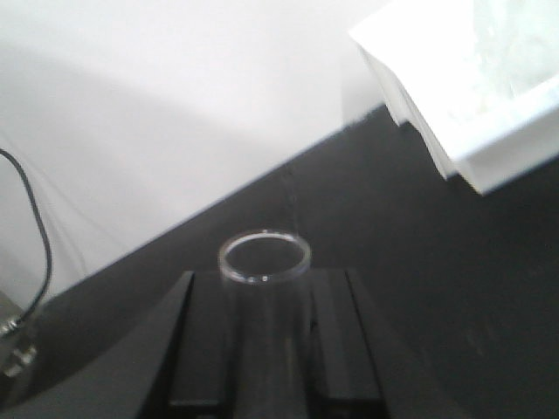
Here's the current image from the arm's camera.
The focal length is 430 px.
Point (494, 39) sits 44.9 centimeters from the camera.
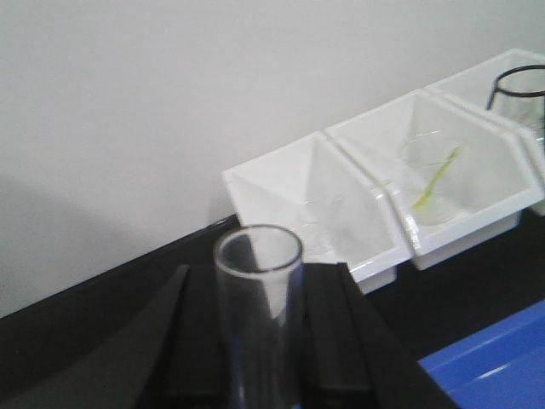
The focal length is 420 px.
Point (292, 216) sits 62.5 centimeters from the camera.
